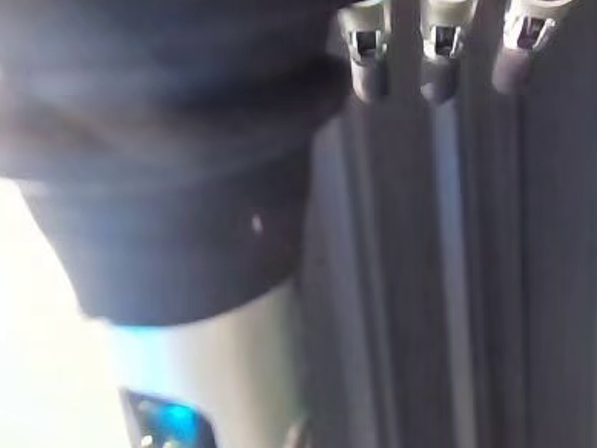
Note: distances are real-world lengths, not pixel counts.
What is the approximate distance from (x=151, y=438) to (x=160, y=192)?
1.84 inches

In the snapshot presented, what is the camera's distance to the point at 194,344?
7.7cm

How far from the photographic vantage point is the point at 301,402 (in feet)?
0.301

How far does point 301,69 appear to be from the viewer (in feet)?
0.201

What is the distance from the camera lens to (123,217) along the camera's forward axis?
6.6 centimetres

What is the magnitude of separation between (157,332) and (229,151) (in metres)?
0.032

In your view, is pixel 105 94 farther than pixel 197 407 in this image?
No

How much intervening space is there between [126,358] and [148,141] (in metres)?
0.039

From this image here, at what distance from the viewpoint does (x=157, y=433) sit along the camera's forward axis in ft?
0.280

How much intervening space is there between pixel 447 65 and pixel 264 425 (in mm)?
122

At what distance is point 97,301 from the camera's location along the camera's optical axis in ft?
0.249

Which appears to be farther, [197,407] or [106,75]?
[197,407]

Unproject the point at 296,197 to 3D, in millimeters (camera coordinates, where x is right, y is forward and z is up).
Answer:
(0, 73, 4)

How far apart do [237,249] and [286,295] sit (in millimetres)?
15

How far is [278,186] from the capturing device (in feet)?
0.227

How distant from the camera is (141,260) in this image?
0.070m

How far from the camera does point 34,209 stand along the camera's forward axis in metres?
0.068

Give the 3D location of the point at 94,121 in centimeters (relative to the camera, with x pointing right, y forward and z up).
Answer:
(-2.4, 5.8, 1.2)

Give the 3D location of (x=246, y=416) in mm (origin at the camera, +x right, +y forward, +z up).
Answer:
(-8, 85, -33)

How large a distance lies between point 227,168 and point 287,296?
2.9cm
